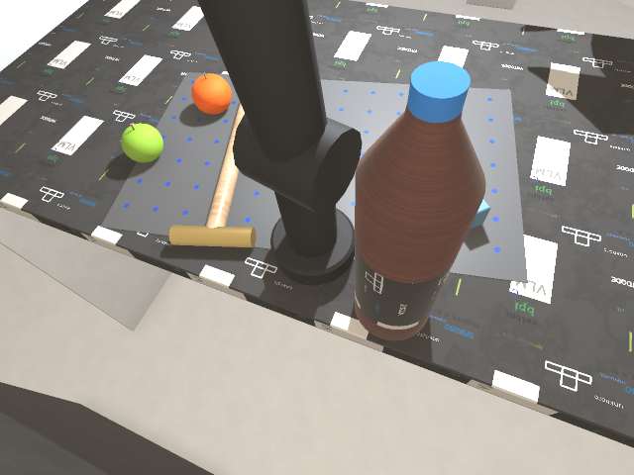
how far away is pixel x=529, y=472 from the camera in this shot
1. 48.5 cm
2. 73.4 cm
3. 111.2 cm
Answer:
3
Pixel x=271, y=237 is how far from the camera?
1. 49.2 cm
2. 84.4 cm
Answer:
1
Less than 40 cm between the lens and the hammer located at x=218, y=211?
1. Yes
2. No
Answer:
2
